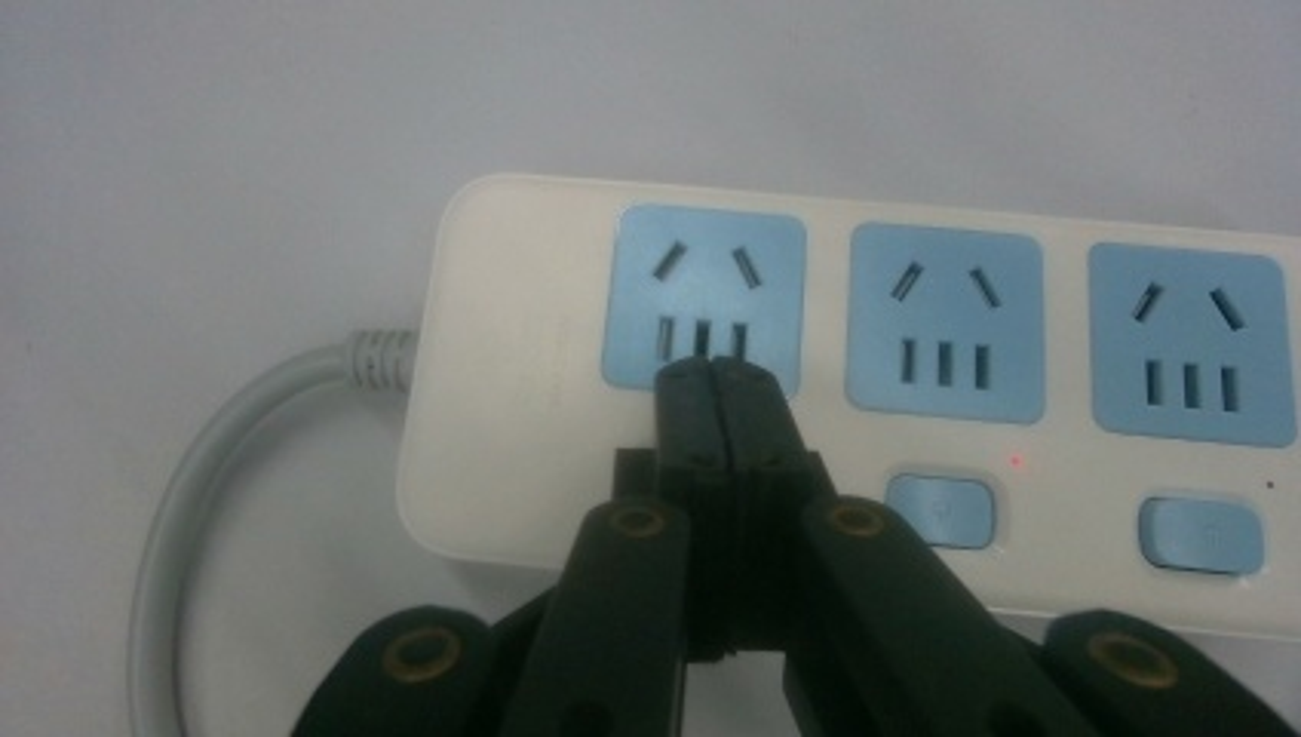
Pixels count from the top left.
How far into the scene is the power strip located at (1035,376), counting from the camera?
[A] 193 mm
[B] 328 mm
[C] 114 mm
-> C
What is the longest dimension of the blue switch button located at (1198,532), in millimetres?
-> 19 mm
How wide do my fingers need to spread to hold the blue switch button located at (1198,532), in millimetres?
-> 11 mm
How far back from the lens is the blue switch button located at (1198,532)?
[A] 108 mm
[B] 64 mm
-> A
